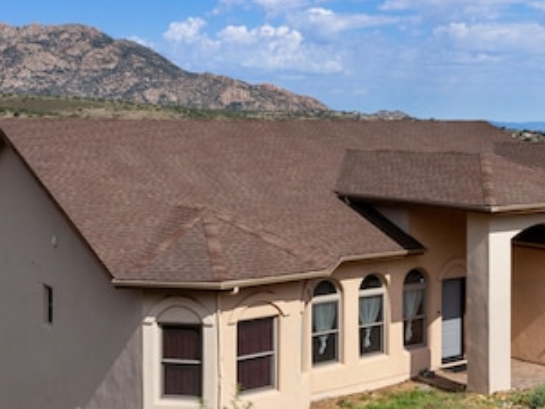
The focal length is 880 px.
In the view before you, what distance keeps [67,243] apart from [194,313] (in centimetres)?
323

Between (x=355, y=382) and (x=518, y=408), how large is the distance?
3.35 m

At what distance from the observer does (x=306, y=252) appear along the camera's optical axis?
1509 centimetres

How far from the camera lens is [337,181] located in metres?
19.2

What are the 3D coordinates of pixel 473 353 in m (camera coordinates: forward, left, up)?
(16.12, -3.72, -2.77)

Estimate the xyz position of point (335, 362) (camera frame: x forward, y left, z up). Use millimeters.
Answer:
(16777, -1218, -3031)

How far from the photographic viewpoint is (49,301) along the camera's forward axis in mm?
16818

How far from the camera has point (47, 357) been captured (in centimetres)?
1662

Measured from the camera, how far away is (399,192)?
686 inches

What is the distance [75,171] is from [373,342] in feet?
22.0

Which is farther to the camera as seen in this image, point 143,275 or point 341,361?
point 341,361

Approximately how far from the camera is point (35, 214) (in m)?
17.2

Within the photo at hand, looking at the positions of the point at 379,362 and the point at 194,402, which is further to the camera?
the point at 379,362

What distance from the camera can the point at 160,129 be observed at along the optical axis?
19855 mm

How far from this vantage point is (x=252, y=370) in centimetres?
1470

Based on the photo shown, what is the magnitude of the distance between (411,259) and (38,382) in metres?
7.62

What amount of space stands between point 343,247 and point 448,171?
2.74 m

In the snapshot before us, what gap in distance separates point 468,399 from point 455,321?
2953mm

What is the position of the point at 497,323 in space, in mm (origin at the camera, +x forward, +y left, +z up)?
(15861, -4098, -2164)

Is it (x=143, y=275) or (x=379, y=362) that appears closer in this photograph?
(x=143, y=275)

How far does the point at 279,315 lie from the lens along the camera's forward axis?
14.8m

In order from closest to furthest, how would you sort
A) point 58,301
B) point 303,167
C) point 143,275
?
point 143,275, point 58,301, point 303,167

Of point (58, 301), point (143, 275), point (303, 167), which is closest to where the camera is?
point (143, 275)
